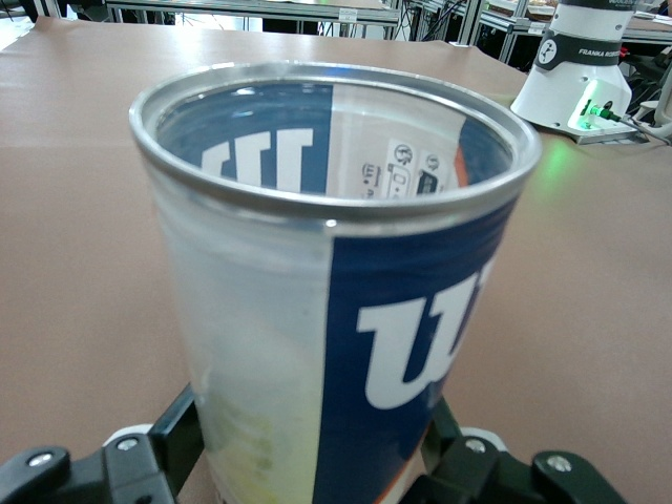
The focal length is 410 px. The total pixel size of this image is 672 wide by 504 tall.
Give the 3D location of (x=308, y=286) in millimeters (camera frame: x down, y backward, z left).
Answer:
(6, -77, 6)

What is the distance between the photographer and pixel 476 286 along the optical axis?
91 mm

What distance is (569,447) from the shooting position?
9.80 inches

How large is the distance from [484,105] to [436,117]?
1.5 cm

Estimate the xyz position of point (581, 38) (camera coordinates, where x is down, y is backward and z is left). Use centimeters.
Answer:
(-34.2, -63.1, -37.9)

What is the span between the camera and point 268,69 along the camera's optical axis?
0.419 ft

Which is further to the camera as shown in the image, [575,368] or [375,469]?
[575,368]

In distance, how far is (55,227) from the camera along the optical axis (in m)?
0.375

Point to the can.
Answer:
(336, 315)

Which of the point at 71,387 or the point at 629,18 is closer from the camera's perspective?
the point at 71,387

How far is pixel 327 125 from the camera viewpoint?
13.7 cm

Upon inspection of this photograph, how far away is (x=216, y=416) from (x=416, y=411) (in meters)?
0.054

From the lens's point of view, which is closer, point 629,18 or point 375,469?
point 375,469

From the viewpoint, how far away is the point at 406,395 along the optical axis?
97mm

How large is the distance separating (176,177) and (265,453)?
0.073m

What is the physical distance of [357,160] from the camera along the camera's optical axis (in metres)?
0.143

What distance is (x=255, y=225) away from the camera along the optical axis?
0.073 m

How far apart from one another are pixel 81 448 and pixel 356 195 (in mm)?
209
